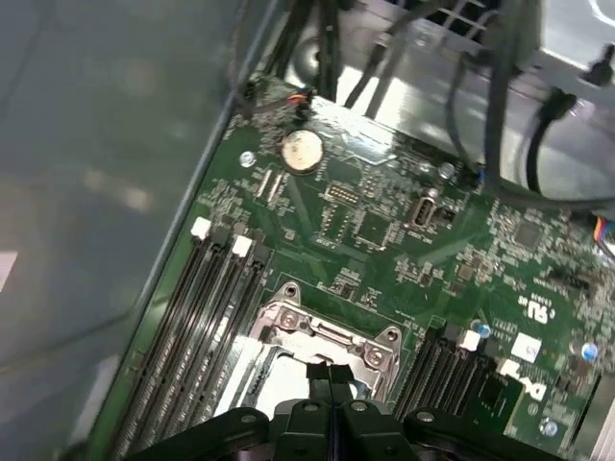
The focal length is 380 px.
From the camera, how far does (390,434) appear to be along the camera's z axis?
94 millimetres

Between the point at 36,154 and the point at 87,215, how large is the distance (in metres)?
0.032

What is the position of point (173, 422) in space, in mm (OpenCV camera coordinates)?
(-68, 95, 191)

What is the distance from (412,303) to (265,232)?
0.083 metres

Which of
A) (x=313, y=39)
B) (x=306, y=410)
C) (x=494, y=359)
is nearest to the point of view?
(x=306, y=410)

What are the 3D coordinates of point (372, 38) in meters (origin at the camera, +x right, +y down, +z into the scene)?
(0.036, -0.110, 0.212)

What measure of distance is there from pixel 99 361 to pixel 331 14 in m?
0.206

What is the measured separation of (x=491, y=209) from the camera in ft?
0.642

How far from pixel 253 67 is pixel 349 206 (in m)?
0.086

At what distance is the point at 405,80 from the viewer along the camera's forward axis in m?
0.210

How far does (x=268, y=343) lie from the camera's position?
0.612ft

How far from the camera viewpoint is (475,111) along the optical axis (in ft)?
0.686

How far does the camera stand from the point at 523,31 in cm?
12.0

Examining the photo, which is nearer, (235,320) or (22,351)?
(22,351)

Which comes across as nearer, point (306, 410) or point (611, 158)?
point (306, 410)

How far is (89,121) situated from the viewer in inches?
3.80

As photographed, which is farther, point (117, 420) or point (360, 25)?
point (360, 25)

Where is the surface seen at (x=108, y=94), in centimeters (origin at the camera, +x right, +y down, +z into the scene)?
(-5.2, -3.7, 9.9)

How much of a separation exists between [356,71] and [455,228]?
102mm

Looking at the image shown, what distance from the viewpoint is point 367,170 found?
7.67 inches

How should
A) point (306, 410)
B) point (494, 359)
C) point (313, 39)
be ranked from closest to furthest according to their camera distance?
point (306, 410) → point (494, 359) → point (313, 39)

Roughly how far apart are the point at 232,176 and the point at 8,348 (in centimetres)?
11.8

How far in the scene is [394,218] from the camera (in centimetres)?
19.5
